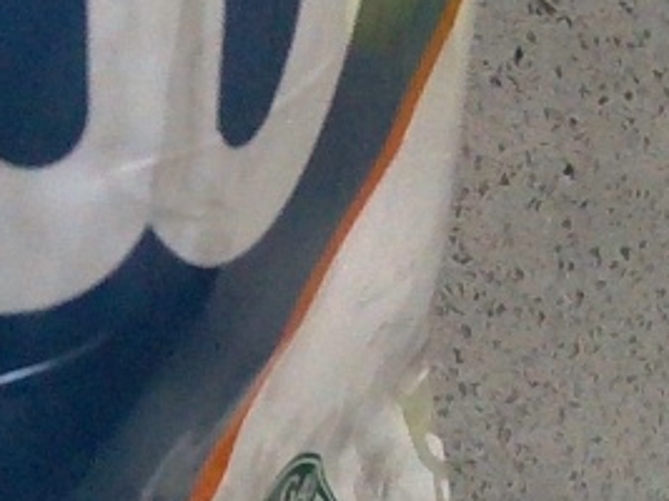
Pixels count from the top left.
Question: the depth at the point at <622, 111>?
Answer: 202 millimetres.

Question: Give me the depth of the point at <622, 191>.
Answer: 205 millimetres.

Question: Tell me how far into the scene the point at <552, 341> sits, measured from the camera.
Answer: 196 millimetres.

